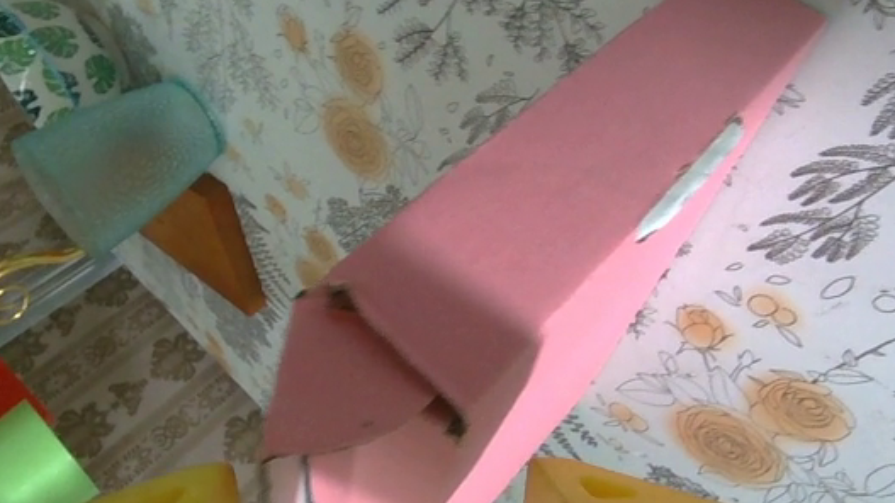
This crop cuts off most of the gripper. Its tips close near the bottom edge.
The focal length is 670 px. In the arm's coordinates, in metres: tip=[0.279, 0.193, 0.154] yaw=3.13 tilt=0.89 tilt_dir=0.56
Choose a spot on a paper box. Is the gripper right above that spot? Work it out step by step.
Paper box: pixel (459, 333)
Where the gripper would land: (799, 73)
Error right in the image ≈ -0.005 m
Error up in the image ≈ 0.014 m (measured in the arm's xy plane; from this camera angle, the point appears below the landing spot)
Image right, in the arm's axes = (cos(yaw), sin(yaw)) = (cos(3.13), sin(3.13)) = (-1.000, 0.012)
Image up, in the arm's axes = (-sin(yaw), cos(yaw)) = (-0.012, -1.000)
Move = error right * image right + error up * image up = -0.005 * (-1.000, 0.012) + 0.014 * (-0.012, -1.000) = (0.005, -0.014) m
Target = tip + move = (0.279, 0.193) + (0.005, -0.014) = (0.284, 0.179) m
Length of the move = sqrt(0.005^2 + (-0.014)^2) = 0.015 m
Lined up (within 0.02 m)? 0.015 < 0.02, so yes
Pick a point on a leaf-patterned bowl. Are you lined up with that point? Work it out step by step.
Leaf-patterned bowl: pixel (51, 58)
Where the gripper would land: (799, 73)
Error right in the image ≈ -0.341 m
Error up in the image ≈ -0.125 m (measured in the arm's xy plane; from this camera angle, the point appears above the landing spot)
Image right, in the arm's axes = (cos(yaw), sin(yaw)) = (cos(3.13), sin(3.13)) = (-1.000, 0.012)
Image up, in the arm's axes = (-sin(yaw), cos(yaw)) = (-0.012, -1.000)
Move = error right * image right + error up * image up = -0.341 * (-1.000, 0.012) + (-0.125) * (-0.012, -1.000) = (0.343, 0.121) m
Target = tip + move = (0.279, 0.193) + (0.343, 0.121) = (0.622, 0.314) m
Length of the move = sqrt(0.343^2 + 0.121^2) = 0.364 m
Lined up (within 0.02 m)? 0.364 >= 0.02, so no
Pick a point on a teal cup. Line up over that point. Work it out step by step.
Teal cup: pixel (104, 165)
Where the gripper would land: (799, 73)
Error right in the image ≈ -0.254 m
Error up in the image ≈ -0.139 m
Image right, in the arm's axes = (cos(yaw), sin(yaw)) = (cos(3.13), sin(3.13)) = (-1.000, 0.012)
Image up, in the arm's axes = (-sin(yaw), cos(yaw)) = (-0.012, -1.000)
Move = error right * image right + error up * image up = -0.254 * (-1.000, 0.012) + (-0.139) * (-0.012, -1.000) = (0.256, 0.136) m
Target = tip + move = (0.279, 0.193) + (0.256, 0.136) = (0.535, 0.329) m
Length of the move = sqrt(0.256^2 + 0.136^2) = 0.290 m
Lined up already (within 0.02 m)? 0.290 >= 0.02, so no
